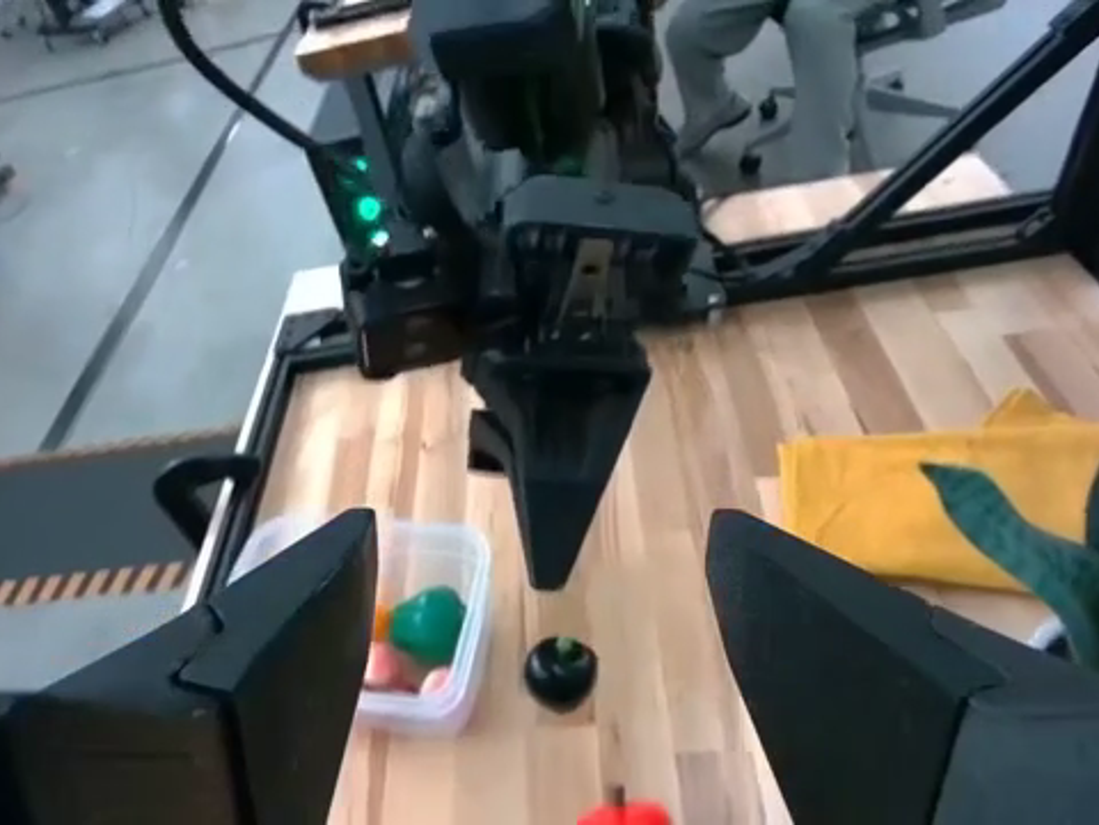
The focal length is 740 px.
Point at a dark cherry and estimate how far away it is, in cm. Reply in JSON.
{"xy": [559, 661], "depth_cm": 44.9}
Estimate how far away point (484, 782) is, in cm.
44.5
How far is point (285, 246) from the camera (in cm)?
269.2
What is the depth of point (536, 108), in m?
0.235
